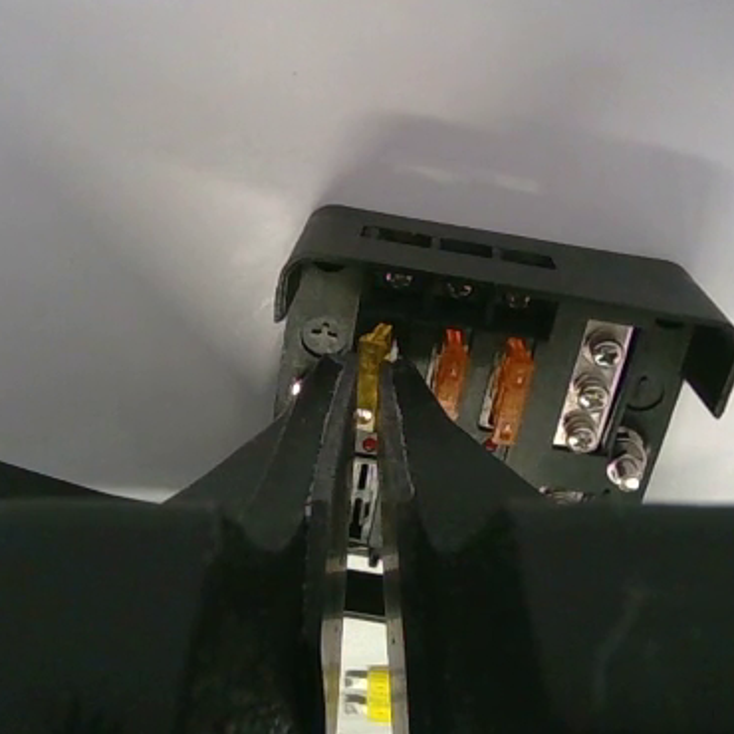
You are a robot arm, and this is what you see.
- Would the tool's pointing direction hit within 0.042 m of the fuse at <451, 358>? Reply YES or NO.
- YES
